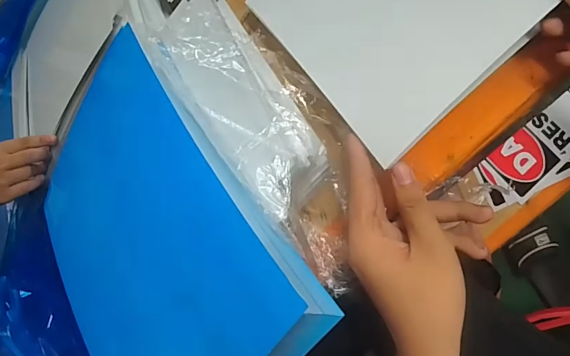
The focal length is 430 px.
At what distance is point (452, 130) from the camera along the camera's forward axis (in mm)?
288

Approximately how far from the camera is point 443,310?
0.794 feet

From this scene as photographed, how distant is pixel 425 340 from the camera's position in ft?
0.79

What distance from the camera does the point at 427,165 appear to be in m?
0.29

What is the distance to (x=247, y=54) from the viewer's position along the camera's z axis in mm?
367

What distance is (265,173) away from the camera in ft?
0.95

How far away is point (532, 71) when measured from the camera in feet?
0.84

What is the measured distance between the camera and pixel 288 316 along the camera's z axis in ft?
0.74

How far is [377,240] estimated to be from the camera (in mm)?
263
